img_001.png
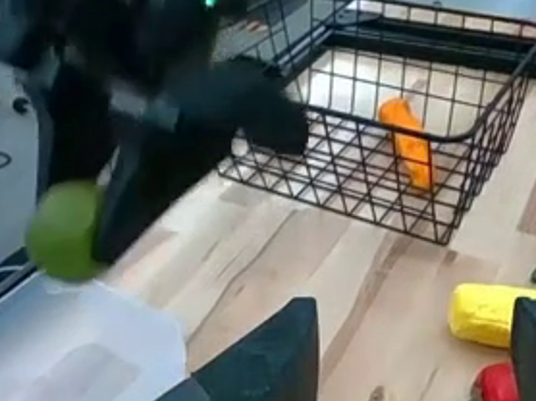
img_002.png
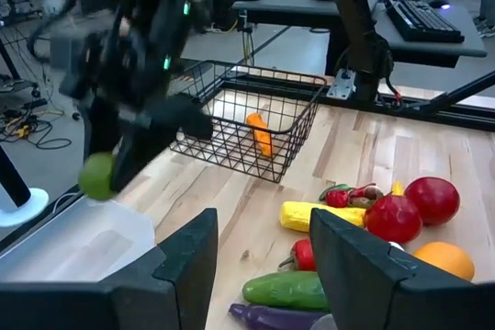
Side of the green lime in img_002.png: left.
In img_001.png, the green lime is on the left.
